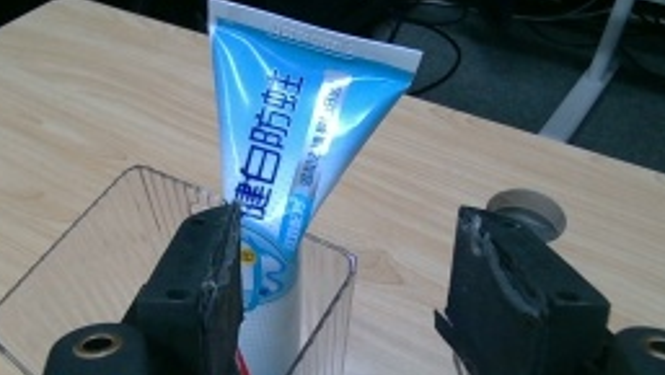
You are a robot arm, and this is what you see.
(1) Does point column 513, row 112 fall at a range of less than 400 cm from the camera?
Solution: Yep.
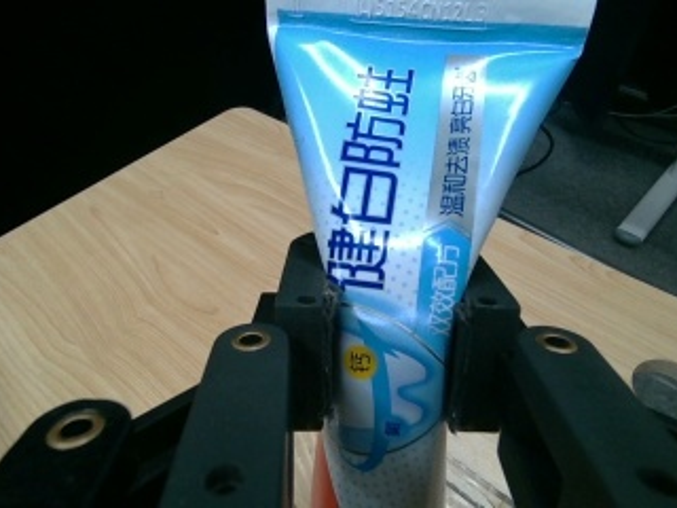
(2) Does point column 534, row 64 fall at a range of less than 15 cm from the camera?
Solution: Yep.
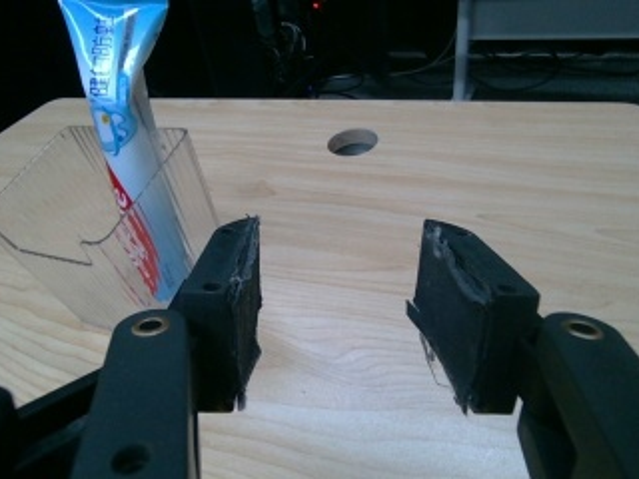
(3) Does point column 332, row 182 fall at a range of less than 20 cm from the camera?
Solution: Nope.
